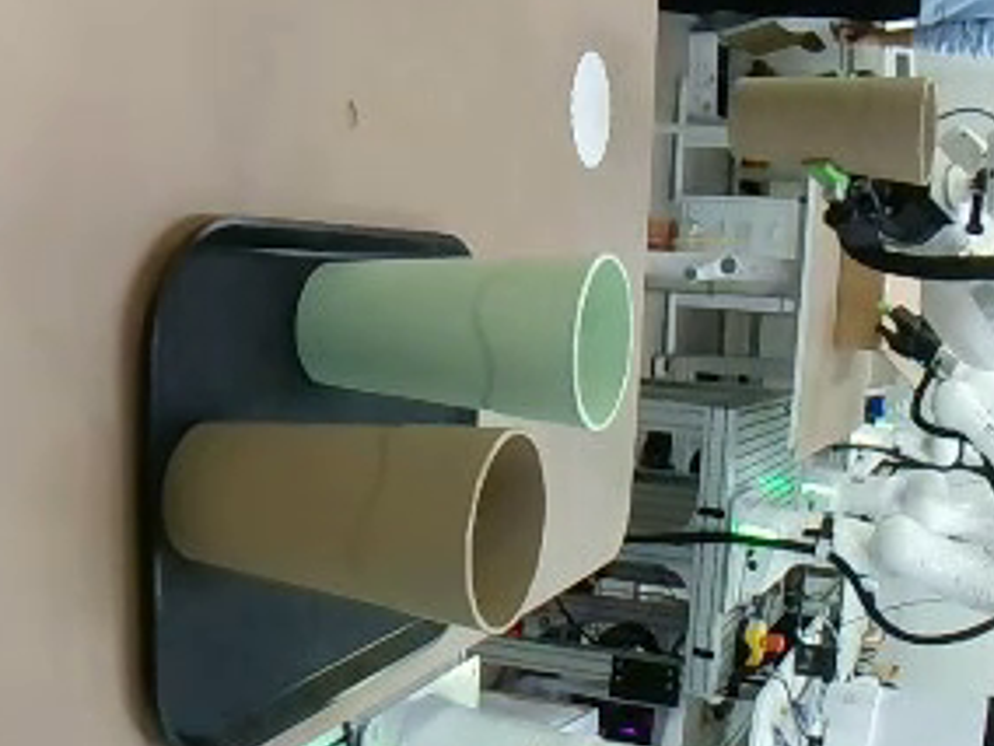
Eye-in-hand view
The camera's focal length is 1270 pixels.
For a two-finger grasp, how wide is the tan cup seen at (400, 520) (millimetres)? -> Maybe 72 mm.
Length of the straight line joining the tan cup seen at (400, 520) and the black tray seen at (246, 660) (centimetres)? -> Approximately 18.2 cm.
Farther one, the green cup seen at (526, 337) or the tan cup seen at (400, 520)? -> I think the green cup.
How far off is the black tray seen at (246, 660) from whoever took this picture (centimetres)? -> Looks like 64.2 cm.
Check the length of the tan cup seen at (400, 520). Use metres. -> It comes to about 0.170 m.
